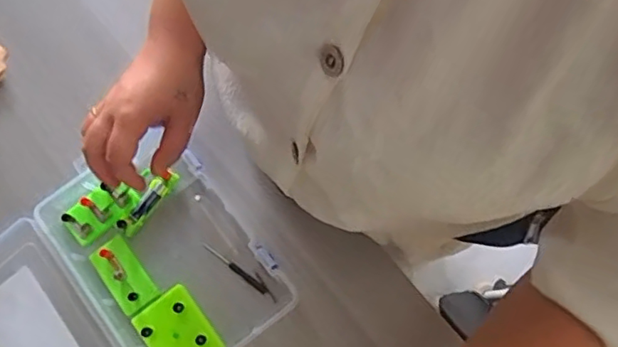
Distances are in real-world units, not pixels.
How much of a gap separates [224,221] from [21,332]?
0.221 metres

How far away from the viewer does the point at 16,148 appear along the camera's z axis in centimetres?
60.6

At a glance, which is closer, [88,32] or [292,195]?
[292,195]

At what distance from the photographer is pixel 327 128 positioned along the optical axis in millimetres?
304

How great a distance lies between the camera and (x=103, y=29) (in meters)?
0.653

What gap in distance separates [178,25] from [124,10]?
230 millimetres

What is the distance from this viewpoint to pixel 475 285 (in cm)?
131.5

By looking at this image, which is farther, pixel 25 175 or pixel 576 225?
pixel 25 175

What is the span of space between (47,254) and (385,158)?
0.405 meters

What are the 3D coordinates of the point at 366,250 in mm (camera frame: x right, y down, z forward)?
(58, 79, 571)

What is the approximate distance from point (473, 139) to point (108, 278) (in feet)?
1.382

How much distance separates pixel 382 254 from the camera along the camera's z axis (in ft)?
1.870

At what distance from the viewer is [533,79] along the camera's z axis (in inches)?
8.88

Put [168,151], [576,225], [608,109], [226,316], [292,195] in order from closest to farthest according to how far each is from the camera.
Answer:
[608,109] → [576,225] → [292,195] → [168,151] → [226,316]

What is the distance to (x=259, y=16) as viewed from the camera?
29.1 cm

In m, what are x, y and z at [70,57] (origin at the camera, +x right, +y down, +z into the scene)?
(-0.271, -0.131, 0.639)

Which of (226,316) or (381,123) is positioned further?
(226,316)

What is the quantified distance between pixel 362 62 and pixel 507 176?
0.282 feet

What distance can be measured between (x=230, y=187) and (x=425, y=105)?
35.3cm

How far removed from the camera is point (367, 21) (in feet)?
0.823

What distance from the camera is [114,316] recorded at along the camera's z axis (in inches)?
20.73

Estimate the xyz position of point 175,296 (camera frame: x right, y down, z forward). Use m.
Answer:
(-0.130, 0.119, 0.541)

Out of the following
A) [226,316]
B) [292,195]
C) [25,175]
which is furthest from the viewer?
[25,175]
